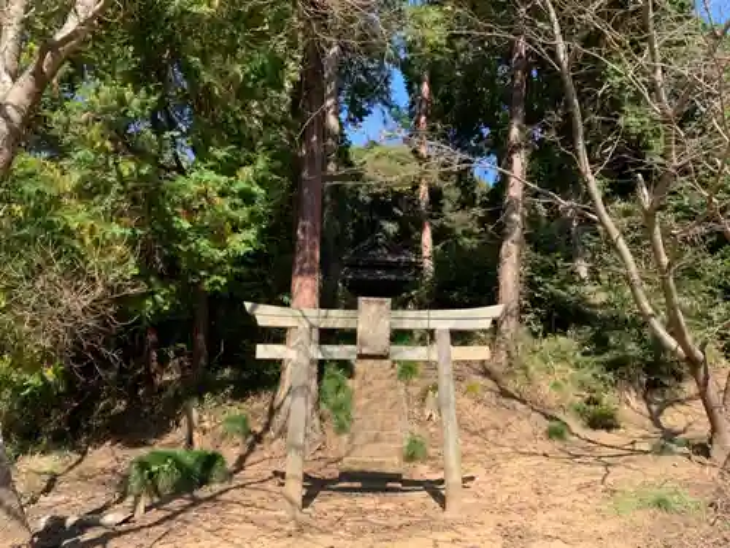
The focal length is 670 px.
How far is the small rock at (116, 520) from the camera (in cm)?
696.5
